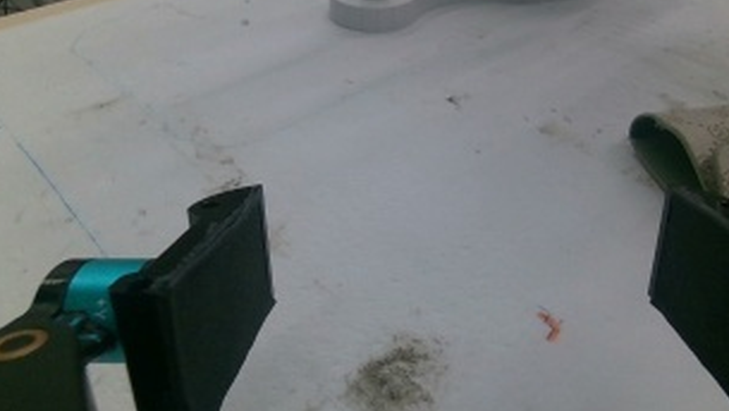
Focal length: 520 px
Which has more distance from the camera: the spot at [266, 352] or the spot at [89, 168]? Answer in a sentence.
Given the spot at [89, 168] and the spot at [266, 352], the farther one from the lens is the spot at [89, 168].

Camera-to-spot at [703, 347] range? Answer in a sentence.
Looking through the camera, the spot at [703, 347] is about 3.3 inches away.

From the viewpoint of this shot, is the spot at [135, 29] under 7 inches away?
No

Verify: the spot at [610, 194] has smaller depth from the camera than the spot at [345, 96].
Yes

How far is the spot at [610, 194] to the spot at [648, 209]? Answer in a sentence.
The direct distance between the spot at [610, 194] and the spot at [648, 209] works out to 0.6 inches.

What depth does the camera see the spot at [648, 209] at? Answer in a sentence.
Looking through the camera, the spot at [648, 209] is about 8.1 inches away.

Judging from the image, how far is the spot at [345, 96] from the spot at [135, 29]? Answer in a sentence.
The spot at [345, 96] and the spot at [135, 29] sit about 6.4 inches from each other.

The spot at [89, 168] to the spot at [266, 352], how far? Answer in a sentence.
As the crow flies, the spot at [89, 168] to the spot at [266, 352] is 5.2 inches.

